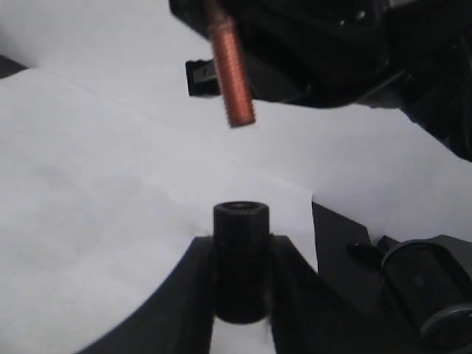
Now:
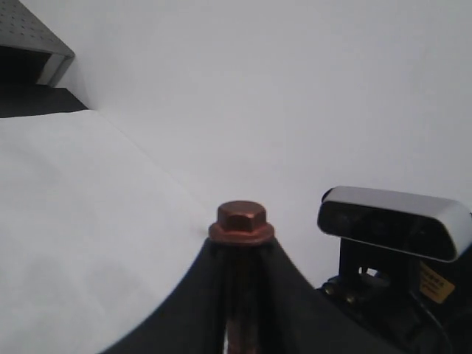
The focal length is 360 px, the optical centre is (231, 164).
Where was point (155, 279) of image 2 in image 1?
[130, 213]
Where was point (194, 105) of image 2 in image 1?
[129, 28]
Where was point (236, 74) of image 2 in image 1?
out of view
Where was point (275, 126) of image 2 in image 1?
hidden
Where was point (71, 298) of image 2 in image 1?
[34, 253]
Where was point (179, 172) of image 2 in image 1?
[142, 105]
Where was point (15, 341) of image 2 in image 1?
out of view
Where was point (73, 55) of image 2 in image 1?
out of view
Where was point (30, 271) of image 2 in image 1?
out of view
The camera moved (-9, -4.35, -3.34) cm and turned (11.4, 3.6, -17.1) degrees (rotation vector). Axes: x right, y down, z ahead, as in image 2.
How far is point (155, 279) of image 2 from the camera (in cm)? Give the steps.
Match in image 1: (130, 213)
Lens distortion: small
With the camera's turn undone = (130, 213) rotated by (-11.4, -3.6, 17.1) degrees = (79, 252)
Shift in x = 79 - 155 = -76 px
Pixels from centre = 79 - 231 = -152 px
Depth = (focal length * move right - pixels from centre * move ahead) / shift = (360 * (-9) - (-152) * (-3.34)) / (-76) = (-3240 - 507.68) / (-76) = -3747.68 / (-76) = 49.3 cm
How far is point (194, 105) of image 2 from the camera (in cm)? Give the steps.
Match in image 1: (129, 28)
Lens distortion: small
With the camera's turn undone = (129, 28) rotated by (-11.4, -3.6, 17.1) degrees = (144, 77)
Shift in x = 144 - 194 = -50 px
Pixels from centre = 144 - 231 = -87 px
Depth = (focal length * move right - pixels from centre * move ahead) / shift = (360 * (-9) - (-87) * (-3.34)) / (-50) = (-3240 - 290.58) / (-50) = -3530.58 / (-50) = 70.6 cm
